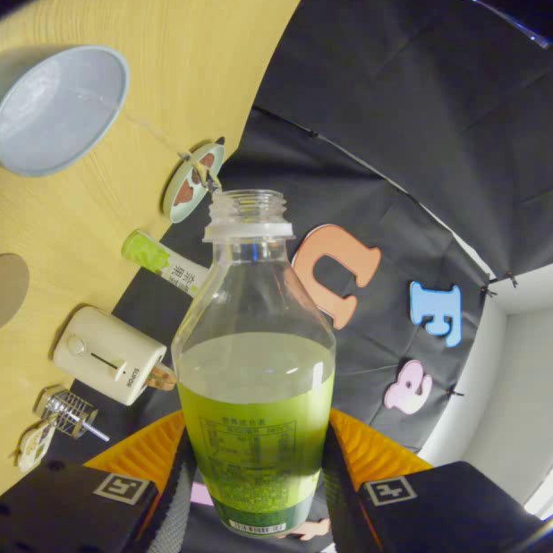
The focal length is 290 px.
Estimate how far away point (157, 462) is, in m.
0.087
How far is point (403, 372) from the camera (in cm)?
99.3
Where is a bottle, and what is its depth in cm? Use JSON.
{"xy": [252, 344], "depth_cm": 9.3}
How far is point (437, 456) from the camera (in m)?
1.397
